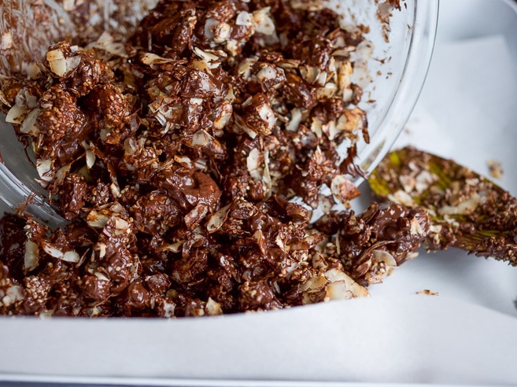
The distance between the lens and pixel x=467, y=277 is 17 in.
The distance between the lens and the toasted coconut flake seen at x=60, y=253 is 14 in.
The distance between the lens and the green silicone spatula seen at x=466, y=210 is 17 in.
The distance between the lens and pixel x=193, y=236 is 15 in.
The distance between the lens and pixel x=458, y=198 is 17 in.
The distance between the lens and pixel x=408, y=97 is 16 in.
